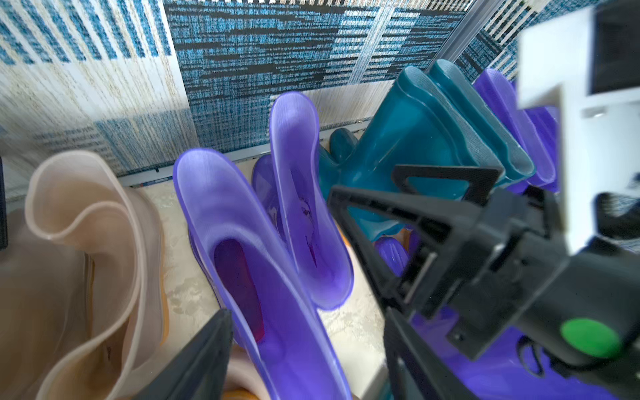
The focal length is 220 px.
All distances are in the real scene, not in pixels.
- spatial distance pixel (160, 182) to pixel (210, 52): 23.8 centimetres.
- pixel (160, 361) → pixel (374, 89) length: 62.8 centimetres.
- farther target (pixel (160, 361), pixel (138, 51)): Pixel (160, 361).
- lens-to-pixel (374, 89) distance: 54.7 centimetres.
